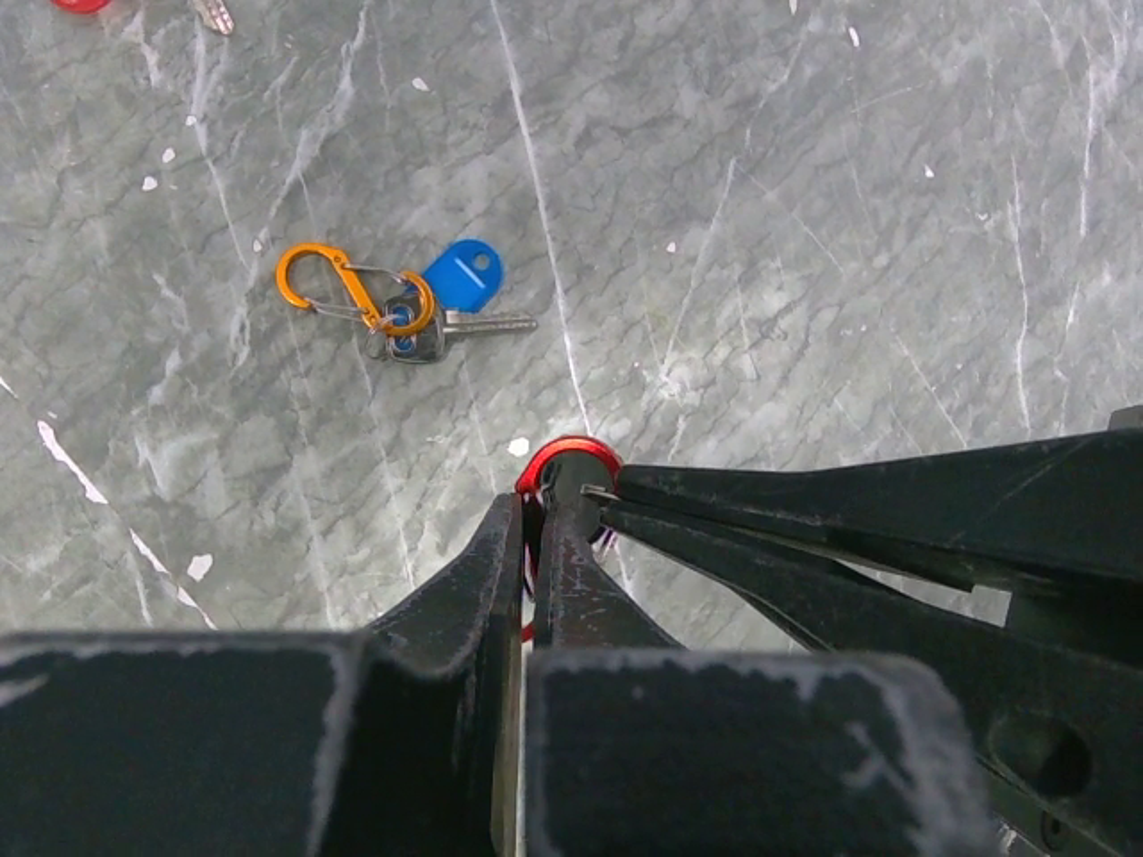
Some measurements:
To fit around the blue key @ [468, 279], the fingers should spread 2.7 cm.
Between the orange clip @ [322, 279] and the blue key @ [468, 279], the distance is 4.9 cm.
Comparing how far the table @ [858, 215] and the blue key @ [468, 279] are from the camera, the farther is the table.
